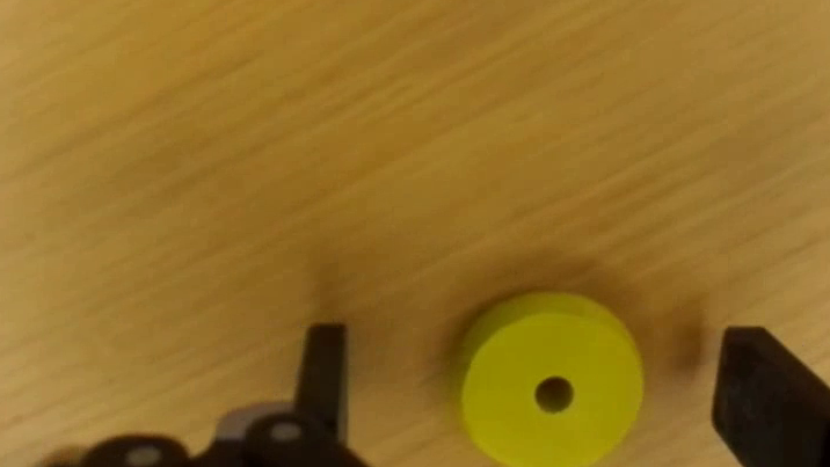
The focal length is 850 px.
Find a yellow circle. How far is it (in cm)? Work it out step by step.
Pixel: (514, 424)
Endpoints: (457, 392), (644, 373)
Size in the image = sqrt((644 - 457)^2 + (392 - 373)^2) = 188 px
True size ≈ 3.5 cm
Depth = focal length * true size / size in the image = 850 * 3.5 / 188 = 15.8 cm
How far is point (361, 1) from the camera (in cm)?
14.5
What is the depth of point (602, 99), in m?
0.152
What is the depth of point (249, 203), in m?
0.156
